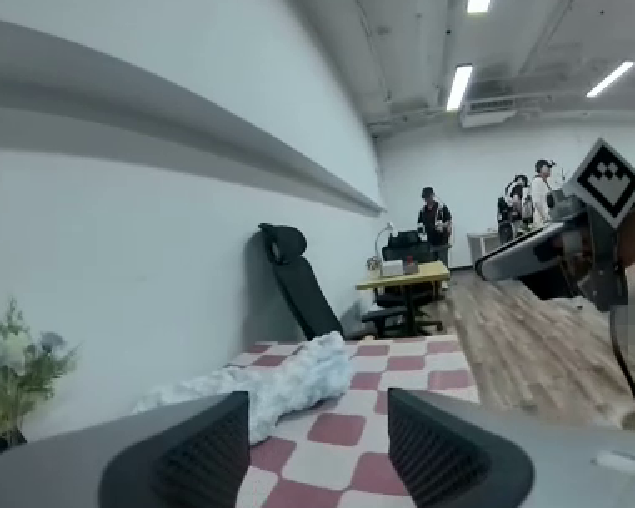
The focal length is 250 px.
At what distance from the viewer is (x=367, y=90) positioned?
11.006ft

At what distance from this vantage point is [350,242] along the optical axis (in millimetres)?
2328

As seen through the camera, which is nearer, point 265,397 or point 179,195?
point 265,397

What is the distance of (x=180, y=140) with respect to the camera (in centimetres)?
68.7

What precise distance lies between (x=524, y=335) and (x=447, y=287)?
2.033 meters

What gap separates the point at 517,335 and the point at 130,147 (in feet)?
8.936

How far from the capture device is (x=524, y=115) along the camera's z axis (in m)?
3.929

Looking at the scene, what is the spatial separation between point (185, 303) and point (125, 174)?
0.367 m

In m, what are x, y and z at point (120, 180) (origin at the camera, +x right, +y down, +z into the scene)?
(-0.465, -0.180, 0.501)

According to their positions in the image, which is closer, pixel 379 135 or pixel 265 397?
pixel 265 397

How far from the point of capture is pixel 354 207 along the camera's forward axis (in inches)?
107.58

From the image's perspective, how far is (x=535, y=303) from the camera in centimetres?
226.2

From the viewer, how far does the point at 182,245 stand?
0.653 metres

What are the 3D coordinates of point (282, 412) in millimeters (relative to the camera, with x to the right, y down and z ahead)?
(-57, 255, 359)

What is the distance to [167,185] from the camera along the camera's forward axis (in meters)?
0.629

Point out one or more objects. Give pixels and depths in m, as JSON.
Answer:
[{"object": "towel", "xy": [275, 388], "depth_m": 0.383}]

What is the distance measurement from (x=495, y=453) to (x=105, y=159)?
731mm

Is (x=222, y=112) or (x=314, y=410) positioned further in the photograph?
(x=222, y=112)
